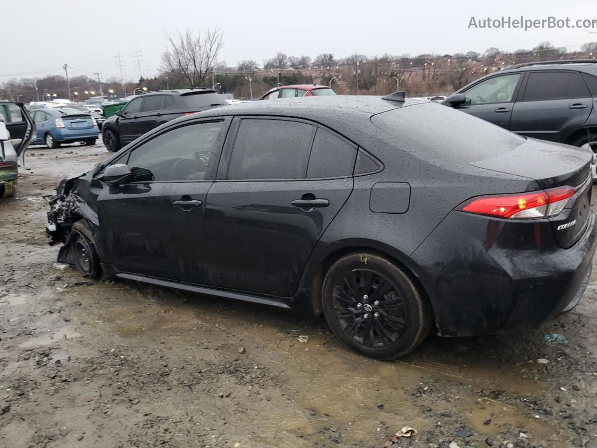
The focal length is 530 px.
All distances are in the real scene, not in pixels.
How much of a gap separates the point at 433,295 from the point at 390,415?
71 centimetres

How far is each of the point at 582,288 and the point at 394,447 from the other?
156 centimetres

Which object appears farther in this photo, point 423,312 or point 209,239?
point 209,239

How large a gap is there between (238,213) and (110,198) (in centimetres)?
146

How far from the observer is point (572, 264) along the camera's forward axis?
116 inches

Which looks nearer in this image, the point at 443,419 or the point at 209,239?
the point at 443,419

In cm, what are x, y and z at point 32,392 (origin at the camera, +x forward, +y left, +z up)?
(328, 165, -104)

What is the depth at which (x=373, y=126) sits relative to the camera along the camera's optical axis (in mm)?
3402

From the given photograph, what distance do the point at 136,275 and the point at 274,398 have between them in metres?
2.02

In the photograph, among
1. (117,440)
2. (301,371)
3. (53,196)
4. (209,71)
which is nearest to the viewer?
(117,440)

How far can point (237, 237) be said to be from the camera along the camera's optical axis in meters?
3.74

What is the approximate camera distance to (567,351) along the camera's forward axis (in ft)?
11.0

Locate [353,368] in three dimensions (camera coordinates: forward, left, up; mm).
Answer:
(3350, -347, -915)

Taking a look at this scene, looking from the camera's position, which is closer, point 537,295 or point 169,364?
point 537,295

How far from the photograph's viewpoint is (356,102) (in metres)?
3.86

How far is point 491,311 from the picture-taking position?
2.94m

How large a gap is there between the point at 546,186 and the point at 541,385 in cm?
114

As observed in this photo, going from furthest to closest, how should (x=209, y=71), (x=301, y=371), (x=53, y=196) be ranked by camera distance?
(x=209, y=71) → (x=53, y=196) → (x=301, y=371)

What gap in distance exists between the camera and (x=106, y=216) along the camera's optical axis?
182 inches

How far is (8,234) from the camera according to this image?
715 centimetres

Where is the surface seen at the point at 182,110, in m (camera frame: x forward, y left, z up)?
(13.11, 2.84, 2.78)

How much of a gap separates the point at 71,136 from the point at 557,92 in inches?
620

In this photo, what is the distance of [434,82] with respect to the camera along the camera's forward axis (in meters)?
38.5
